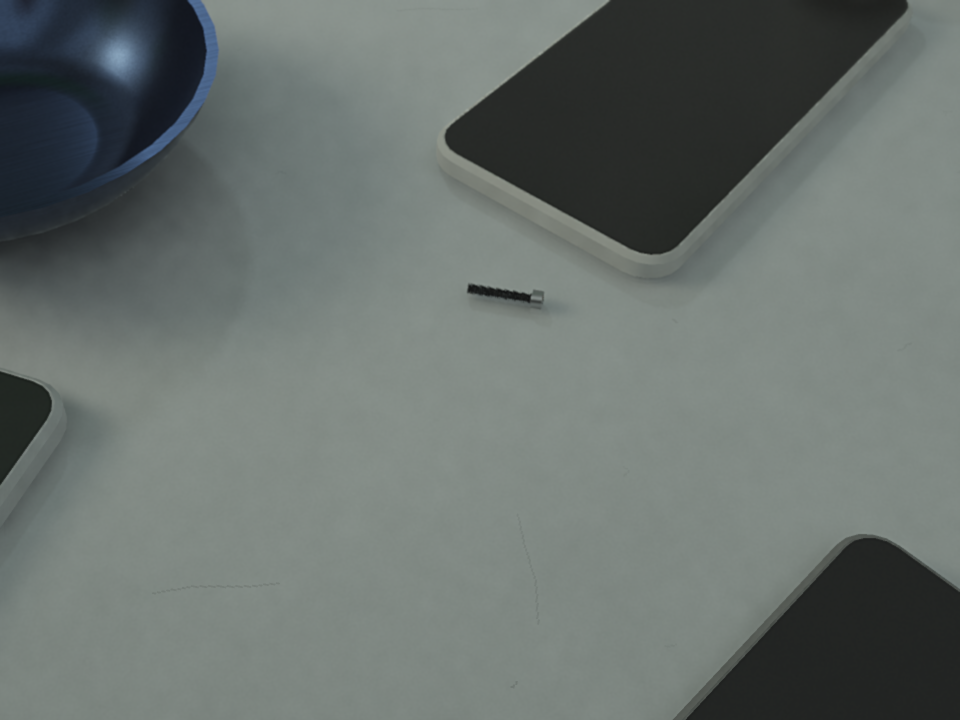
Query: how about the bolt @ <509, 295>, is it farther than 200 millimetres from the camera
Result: yep
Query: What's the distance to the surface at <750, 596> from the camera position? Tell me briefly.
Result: 268 millimetres, roughly.
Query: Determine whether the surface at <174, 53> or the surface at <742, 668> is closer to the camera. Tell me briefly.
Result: The surface at <742, 668>, it seems.
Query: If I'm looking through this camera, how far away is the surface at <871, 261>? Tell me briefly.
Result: Approximately 337 millimetres.
